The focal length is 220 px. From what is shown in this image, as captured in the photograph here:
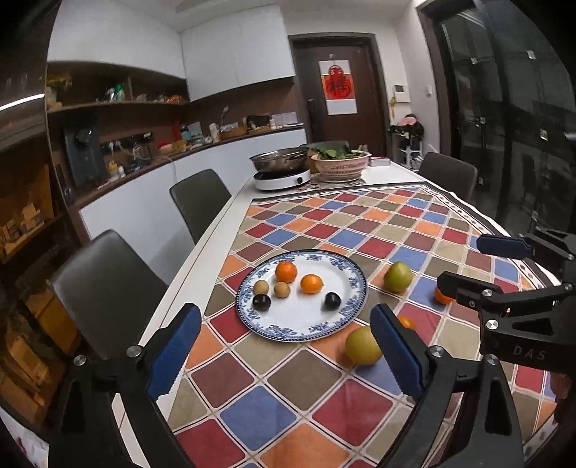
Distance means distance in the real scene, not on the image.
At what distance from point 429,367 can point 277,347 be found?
248 millimetres

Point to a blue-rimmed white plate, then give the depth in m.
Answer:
[346,317], 0.291 m

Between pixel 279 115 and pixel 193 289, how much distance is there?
2066mm

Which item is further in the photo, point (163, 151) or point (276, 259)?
point (163, 151)

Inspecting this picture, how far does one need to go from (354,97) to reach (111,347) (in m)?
2.81

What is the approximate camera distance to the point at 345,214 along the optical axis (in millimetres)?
603

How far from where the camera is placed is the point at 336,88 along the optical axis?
1940 mm

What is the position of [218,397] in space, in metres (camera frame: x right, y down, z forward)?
(-0.084, 0.190, 0.220)

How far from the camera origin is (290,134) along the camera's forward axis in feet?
6.05

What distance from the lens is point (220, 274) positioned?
17.77 inches

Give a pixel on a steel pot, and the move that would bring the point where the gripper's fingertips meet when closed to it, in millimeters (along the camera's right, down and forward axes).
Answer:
(281,167), offset (-17, -344, 719)

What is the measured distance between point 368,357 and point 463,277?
0.490 feet

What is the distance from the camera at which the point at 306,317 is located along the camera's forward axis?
317 mm

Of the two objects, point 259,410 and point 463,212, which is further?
point 463,212

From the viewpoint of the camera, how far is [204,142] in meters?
1.90

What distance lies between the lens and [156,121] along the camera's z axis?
1550mm

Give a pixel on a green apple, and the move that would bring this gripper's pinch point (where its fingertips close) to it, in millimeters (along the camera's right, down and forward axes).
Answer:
(397, 276), offset (170, 13, 174)

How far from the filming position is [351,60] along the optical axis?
5.715 feet

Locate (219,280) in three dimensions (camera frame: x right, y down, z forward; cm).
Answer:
(-13.4, 7.3, 43.3)

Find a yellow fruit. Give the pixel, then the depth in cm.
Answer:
(363, 346), 21.8 cm
